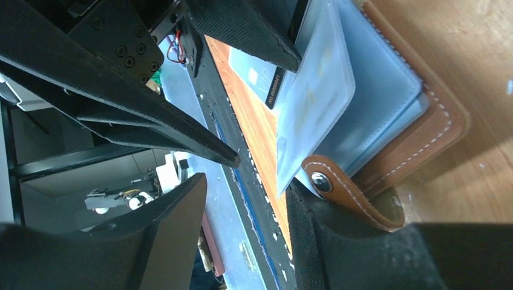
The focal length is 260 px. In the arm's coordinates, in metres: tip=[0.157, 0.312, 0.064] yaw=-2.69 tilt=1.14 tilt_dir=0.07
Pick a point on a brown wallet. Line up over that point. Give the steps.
Brown wallet: pixel (442, 125)
Where the gripper would land: (313, 157)
Gap right in the image ≈ 0.071 m
Gap up in the image ≈ 0.057 m
Image right, in the arm's axes = (cos(yaw), sin(yaw)) = (cos(-2.69), sin(-2.69)) = (-0.900, -0.436)
Image up, in the arm's axes = (-sin(yaw), cos(yaw)) = (0.436, -0.900)
Move = gap right × image right + gap up × image up = 0.071 × (-0.900, -0.436) + 0.057 × (0.436, -0.900) = (-0.039, -0.082) m
New position = tip + move = (0.157, 0.312) + (-0.039, -0.082) = (0.118, 0.230) m
Distance to move = √((-0.039)² + (-0.082)²) = 0.091 m
Lined up already (within 0.02 m)? 0.091 ≥ 0.02, so no
